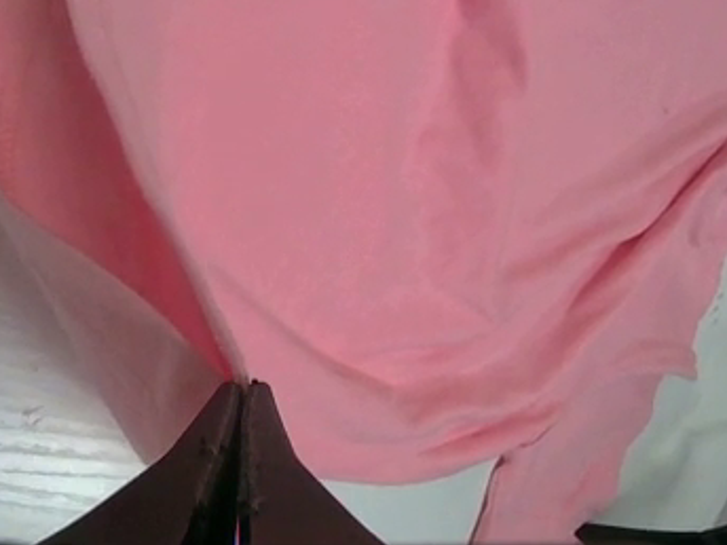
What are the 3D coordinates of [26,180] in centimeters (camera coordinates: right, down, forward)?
(-8.5, -2.3, 20.3)

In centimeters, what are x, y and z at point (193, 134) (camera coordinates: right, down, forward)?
(-5.1, -4.1, 24.4)

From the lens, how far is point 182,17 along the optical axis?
23.0cm

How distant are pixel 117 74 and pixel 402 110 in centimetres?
12.1

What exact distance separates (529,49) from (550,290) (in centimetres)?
13.3

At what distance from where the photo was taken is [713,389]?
707 mm

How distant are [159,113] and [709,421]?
2.085ft

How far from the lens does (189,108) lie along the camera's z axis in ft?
0.79

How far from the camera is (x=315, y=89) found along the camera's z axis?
0.900 ft

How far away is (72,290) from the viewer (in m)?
0.21

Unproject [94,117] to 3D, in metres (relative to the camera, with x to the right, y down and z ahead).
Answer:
(-0.070, -0.040, 0.209)

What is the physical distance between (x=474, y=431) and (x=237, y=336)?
0.591 feet

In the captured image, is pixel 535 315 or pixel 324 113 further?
pixel 535 315

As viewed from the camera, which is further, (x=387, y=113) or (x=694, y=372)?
(x=694, y=372)

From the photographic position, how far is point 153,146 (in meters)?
0.23

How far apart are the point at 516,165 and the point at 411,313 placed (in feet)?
0.27

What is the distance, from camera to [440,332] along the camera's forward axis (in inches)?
14.34

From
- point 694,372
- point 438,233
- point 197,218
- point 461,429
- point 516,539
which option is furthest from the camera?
point 694,372

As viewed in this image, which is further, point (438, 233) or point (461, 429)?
point (461, 429)

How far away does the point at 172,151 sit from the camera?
0.24 m

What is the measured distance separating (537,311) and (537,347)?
2.4cm

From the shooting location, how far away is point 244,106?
256 mm

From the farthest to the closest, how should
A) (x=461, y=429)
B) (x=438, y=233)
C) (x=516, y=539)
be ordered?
(x=516, y=539) > (x=461, y=429) > (x=438, y=233)
